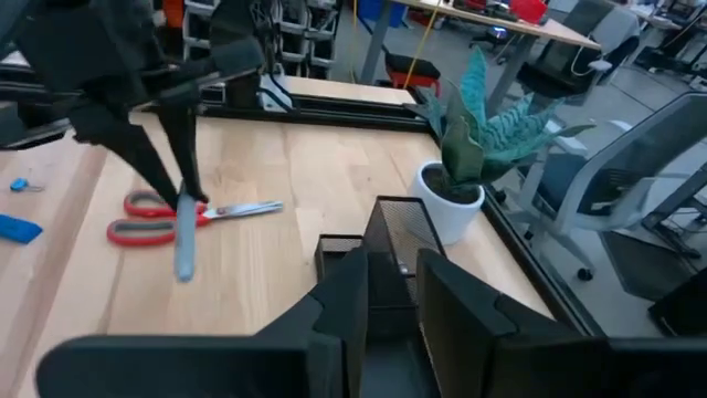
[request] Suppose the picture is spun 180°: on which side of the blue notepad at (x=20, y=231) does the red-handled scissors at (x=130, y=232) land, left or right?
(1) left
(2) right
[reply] 1
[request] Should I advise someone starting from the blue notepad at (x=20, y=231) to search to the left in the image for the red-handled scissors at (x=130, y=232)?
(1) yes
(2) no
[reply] 2
